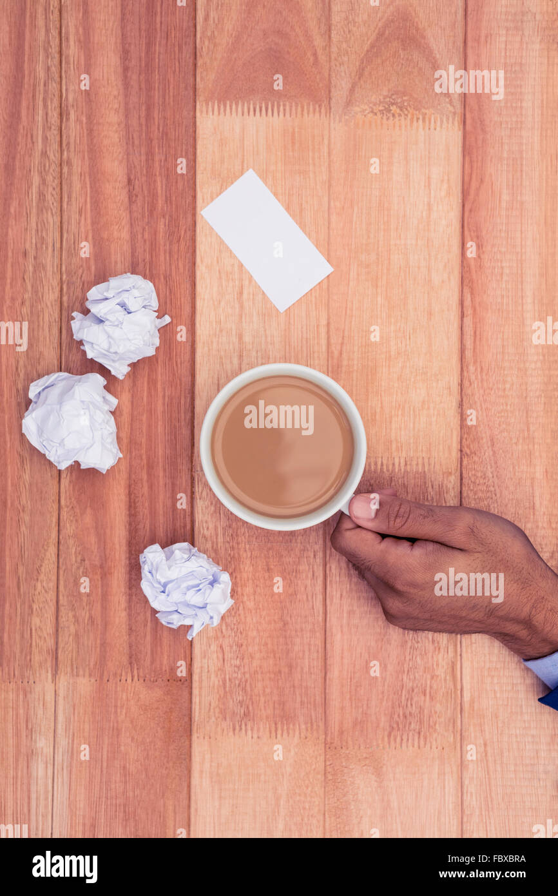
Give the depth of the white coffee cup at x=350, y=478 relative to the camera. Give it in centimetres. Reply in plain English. The white coffee cup at x=350, y=478 lies at roughly 40.2 cm from the camera.
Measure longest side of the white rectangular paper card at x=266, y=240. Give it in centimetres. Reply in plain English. Lengthwise, the white rectangular paper card at x=266, y=240 comes in at around 8.1 cm.
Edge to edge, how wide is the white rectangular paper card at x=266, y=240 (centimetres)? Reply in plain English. The real width of the white rectangular paper card at x=266, y=240 is roughly 4.2 cm.
